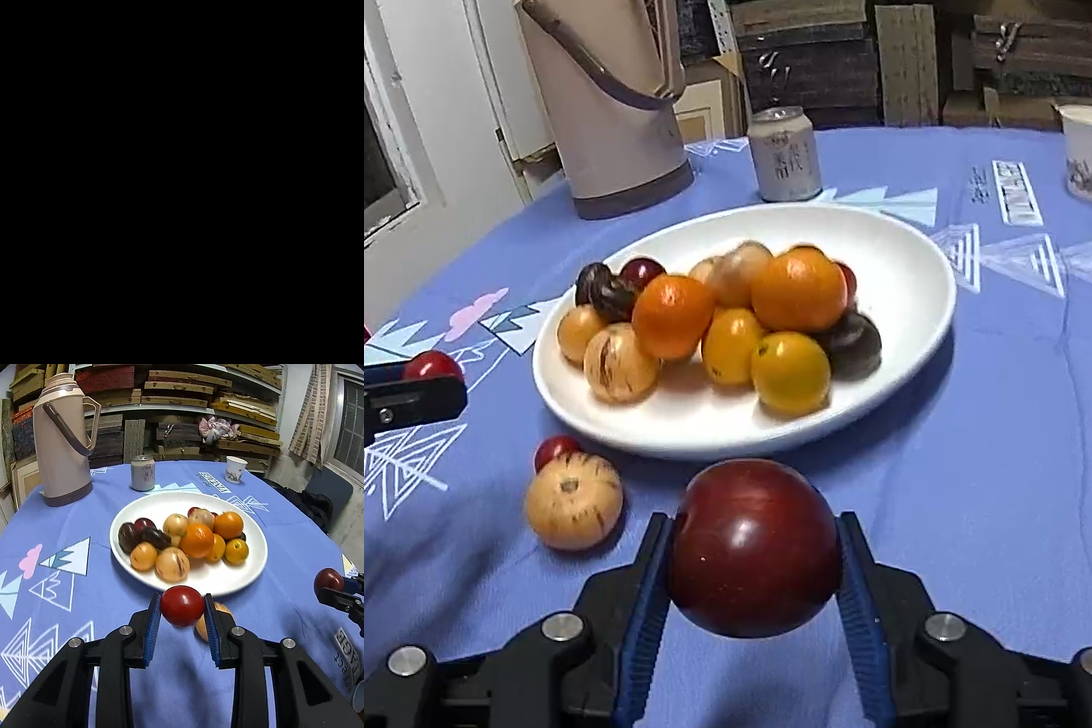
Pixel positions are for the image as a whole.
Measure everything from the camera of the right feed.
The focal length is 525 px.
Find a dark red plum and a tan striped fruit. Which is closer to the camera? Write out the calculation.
Dark red plum: at (755, 546), depth ≈ 10.1 cm
Tan striped fruit: at (576, 501), depth ≈ 21.5 cm
Compare the depths: 10.1 < 21.5
Answer: dark red plum
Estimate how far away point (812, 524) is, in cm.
10.7
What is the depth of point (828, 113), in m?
1.355
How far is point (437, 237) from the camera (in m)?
1.308
